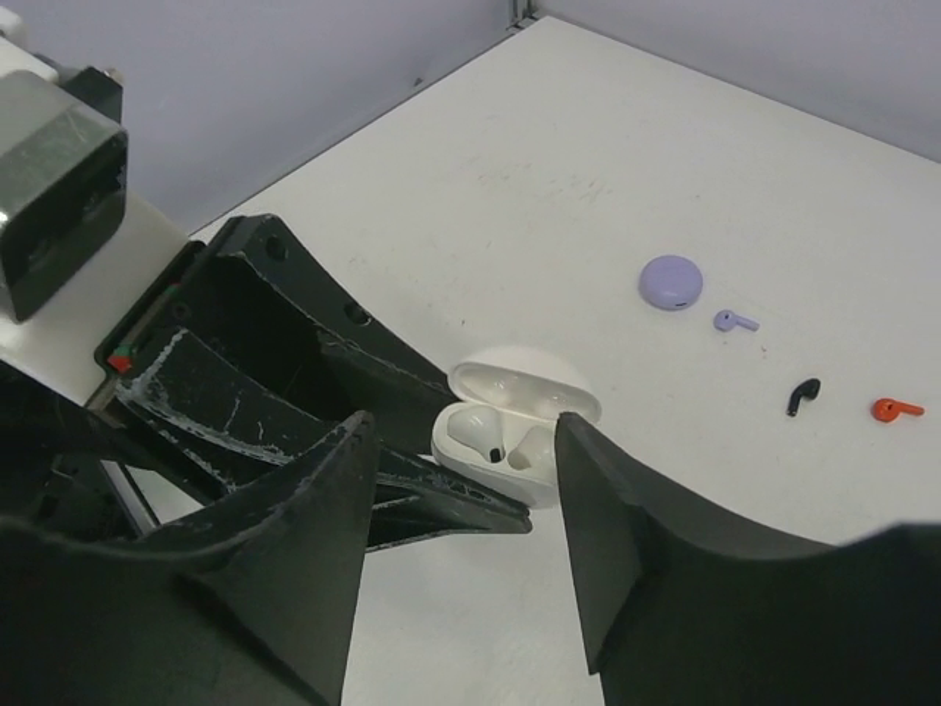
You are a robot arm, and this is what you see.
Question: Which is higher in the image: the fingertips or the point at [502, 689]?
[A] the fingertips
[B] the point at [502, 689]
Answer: A

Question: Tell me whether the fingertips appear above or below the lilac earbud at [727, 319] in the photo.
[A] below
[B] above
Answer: A

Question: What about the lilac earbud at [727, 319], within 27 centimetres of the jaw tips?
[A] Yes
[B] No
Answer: B

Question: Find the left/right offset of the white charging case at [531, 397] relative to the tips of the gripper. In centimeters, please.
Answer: 1.9 centimetres to the right

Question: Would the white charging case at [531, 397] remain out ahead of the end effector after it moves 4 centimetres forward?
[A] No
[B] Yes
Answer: A

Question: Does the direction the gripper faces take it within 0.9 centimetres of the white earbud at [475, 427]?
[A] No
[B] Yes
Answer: A

